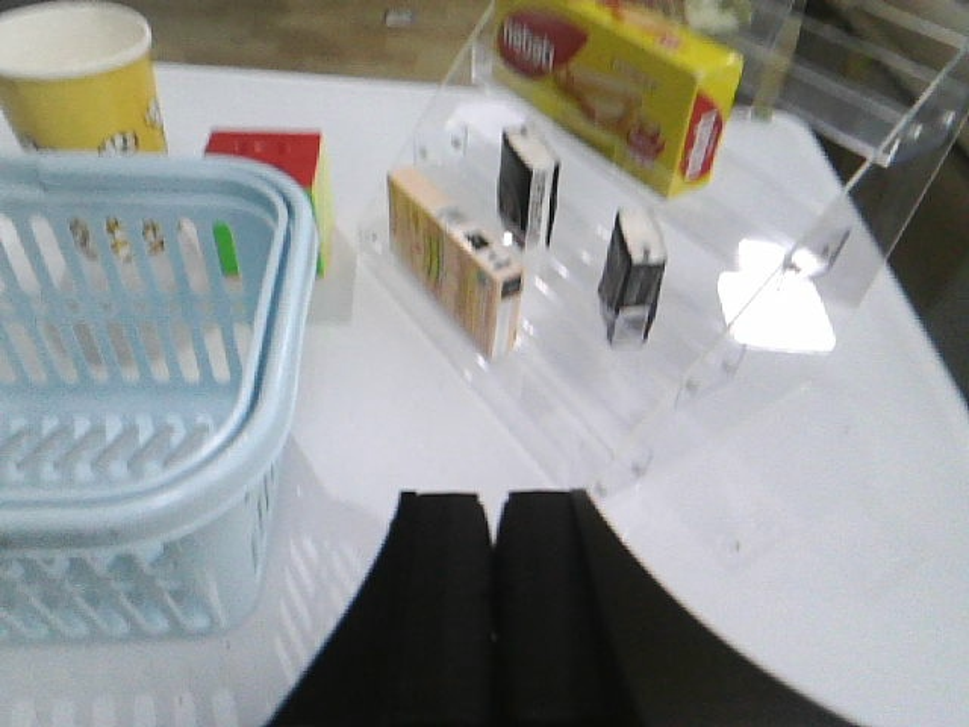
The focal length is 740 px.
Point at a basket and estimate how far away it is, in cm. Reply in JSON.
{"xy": [149, 362], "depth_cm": 48.0}
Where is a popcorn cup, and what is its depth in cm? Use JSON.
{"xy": [106, 64], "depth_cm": 49.9}
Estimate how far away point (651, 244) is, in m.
0.432
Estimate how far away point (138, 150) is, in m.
0.556
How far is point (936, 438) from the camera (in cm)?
53.7
